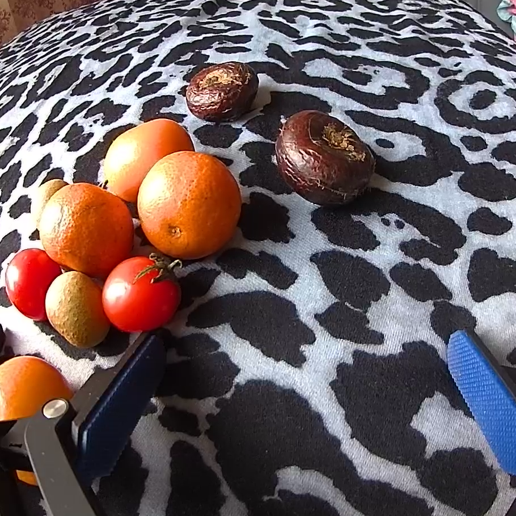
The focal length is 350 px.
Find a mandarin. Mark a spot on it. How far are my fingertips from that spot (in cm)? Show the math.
Where the fingertips would meet: pixel (308, 330), depth ≈ 12.9 cm
Mandarin: pixel (190, 201), depth ≈ 11.1 cm
Ahead = object depth - fingertip depth = 11.1 - 12.9 = -1.8 cm
Right of the fingertips ≈ -3.9 cm
Down from the fingertips ≈ -4.7 cm
Straight-line distance = √(ahead² + right² + down²) = √((-1.8)² + (-3.9)² + (-4.7)²) = 6.4 cm
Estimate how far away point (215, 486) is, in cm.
8.3
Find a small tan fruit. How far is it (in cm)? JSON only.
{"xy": [73, 306], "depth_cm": 9.9}
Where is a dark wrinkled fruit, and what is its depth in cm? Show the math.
Pixel: (325, 163)
Edges: (285, 122), (358, 195)
Apparent size = √((358 - 285)² + (195 - 122)²) = 103 px
Real size ≈ 4.1 cm
Depth = focal length · real size / apparent size = 350 · 4.1 / 103 = 13.9 cm
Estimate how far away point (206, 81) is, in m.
0.173
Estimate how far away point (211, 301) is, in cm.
12.1
